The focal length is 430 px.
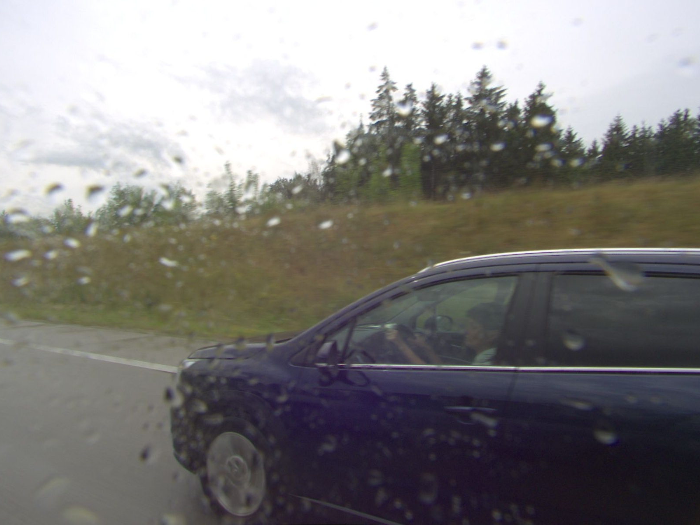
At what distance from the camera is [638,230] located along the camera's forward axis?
41.2 ft

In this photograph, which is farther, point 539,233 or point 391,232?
point 391,232

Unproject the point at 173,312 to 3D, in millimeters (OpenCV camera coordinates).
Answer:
(-6841, 1833, 16174)

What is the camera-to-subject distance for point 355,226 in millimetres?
17896

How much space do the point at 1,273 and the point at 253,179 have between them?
18228mm

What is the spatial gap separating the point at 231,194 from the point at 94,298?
9.81m

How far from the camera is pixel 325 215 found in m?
19.9

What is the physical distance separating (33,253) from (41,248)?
2.45 feet

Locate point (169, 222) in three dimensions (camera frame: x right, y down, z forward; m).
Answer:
(-11.07, -2.38, 25.83)

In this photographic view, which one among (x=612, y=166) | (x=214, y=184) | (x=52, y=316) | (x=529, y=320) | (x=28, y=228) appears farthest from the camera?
(x=612, y=166)

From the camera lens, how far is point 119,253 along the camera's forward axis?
24.4 metres

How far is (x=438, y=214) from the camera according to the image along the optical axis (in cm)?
1685

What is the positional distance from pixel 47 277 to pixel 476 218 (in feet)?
79.7

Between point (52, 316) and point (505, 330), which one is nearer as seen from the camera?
point (505, 330)

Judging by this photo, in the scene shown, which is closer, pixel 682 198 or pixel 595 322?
pixel 595 322

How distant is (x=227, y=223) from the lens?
23071 millimetres

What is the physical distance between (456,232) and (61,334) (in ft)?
41.2

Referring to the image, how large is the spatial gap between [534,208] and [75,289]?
21046mm

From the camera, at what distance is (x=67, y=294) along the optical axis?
20583 mm

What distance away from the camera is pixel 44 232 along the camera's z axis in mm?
37470

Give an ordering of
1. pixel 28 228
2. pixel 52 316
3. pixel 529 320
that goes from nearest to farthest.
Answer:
pixel 529 320 < pixel 52 316 < pixel 28 228

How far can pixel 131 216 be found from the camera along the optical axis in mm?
29129

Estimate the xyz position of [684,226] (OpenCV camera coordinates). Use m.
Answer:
(9.01, -0.92, 12.19)
